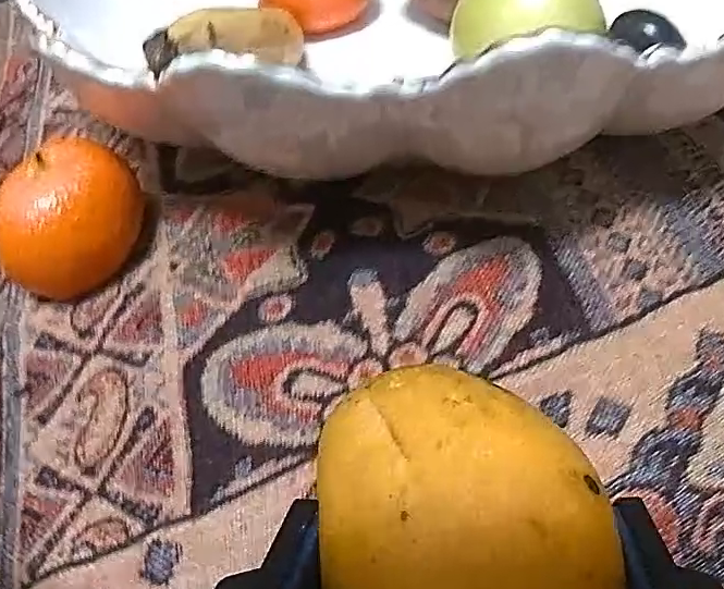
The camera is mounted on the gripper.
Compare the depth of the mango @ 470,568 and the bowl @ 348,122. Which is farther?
the bowl
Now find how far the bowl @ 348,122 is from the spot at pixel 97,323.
9.2 cm
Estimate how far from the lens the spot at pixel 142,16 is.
23.5 cm
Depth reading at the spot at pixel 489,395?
11.0 cm
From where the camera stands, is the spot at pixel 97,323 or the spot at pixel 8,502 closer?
the spot at pixel 8,502
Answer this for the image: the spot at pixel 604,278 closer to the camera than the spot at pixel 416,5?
yes
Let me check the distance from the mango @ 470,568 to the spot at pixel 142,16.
23.2 cm
